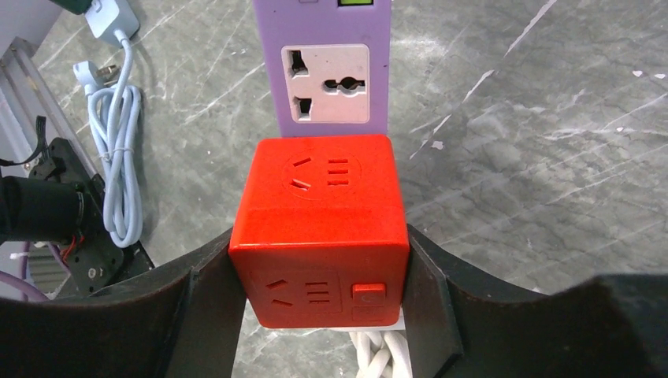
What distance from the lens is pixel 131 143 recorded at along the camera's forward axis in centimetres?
34.4

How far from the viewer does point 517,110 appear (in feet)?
0.739

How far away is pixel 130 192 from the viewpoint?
32.5 cm

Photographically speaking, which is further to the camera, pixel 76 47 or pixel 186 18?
pixel 76 47

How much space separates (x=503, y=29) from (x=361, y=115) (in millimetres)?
161

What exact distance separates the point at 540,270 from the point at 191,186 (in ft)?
0.965

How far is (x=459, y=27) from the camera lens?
24.8 cm

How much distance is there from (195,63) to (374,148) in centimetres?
28.8

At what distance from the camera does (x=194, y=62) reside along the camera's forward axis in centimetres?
34.8

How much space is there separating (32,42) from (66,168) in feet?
0.795

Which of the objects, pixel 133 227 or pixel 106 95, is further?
pixel 106 95

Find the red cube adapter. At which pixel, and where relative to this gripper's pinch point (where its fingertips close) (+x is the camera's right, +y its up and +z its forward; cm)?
(319,197), offset (-0.2, 1.5, -2.9)

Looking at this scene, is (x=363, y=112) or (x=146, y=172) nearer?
(x=363, y=112)

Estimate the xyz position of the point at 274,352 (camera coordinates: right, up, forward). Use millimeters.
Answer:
(-51, -129, 266)

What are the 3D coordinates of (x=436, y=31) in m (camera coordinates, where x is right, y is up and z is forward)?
(0.072, 0.116, 0.254)

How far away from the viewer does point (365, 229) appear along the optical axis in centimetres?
11.0

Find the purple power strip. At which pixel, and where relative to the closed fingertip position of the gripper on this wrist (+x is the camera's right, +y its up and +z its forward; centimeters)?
(321,79), offset (-0.2, 6.2, -1.4)

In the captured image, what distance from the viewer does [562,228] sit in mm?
206

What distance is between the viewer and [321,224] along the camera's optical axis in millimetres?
113
